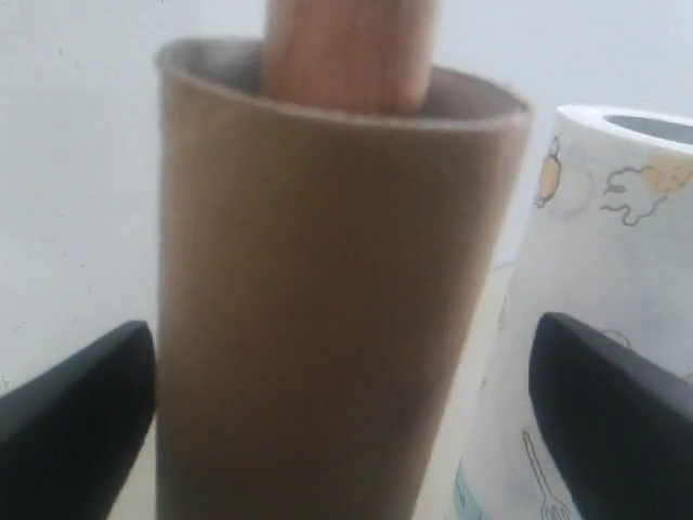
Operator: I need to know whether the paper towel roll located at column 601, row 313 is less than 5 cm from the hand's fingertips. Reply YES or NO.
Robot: NO
